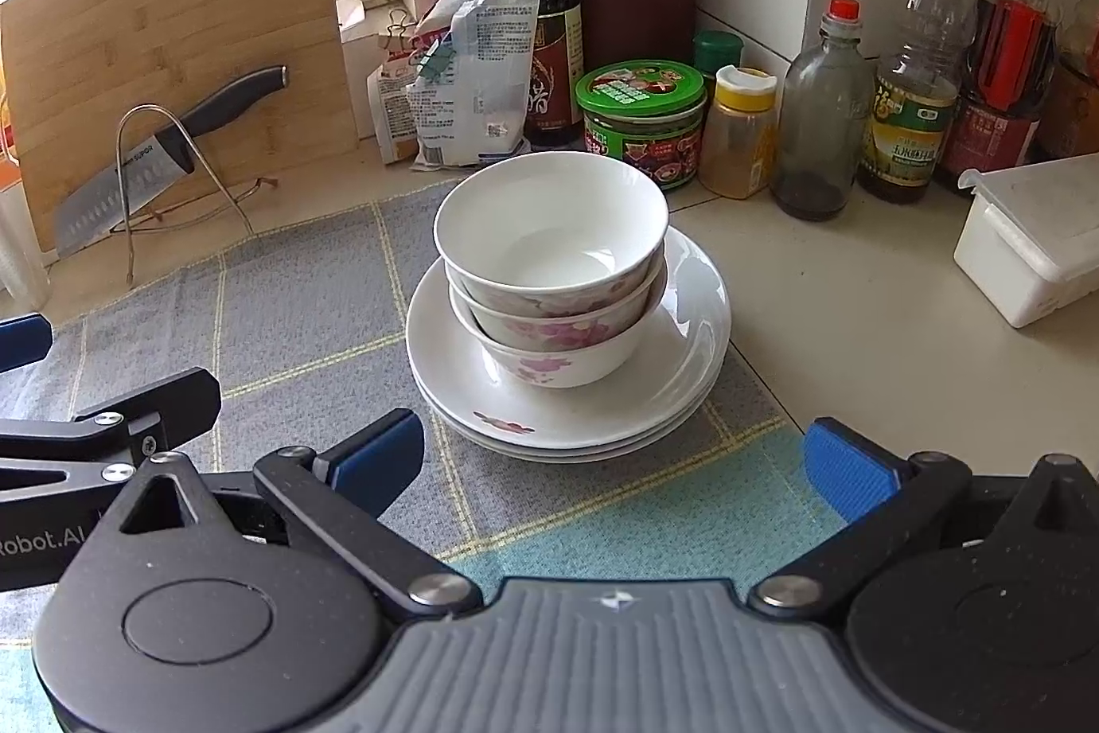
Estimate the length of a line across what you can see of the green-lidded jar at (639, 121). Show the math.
Real span ≈ 9.2 cm
Opposite edges: (583, 114), (701, 129)
Apparent span = sqrt((701 - 583)^2 + (129 - 114)^2) = 119 px
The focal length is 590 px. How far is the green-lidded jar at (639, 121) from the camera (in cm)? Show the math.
Distance from the camera = focal length * real span / apparent span = 590 * 9.2 / 119 = 45.6 cm
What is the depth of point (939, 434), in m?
0.31
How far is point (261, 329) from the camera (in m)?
0.37
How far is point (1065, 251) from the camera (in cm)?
31.5
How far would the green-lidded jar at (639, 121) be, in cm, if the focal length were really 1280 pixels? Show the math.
Distance from the camera = focal length * real span / apparent span = 1280 * 9.2 / 119 = 99.0 cm
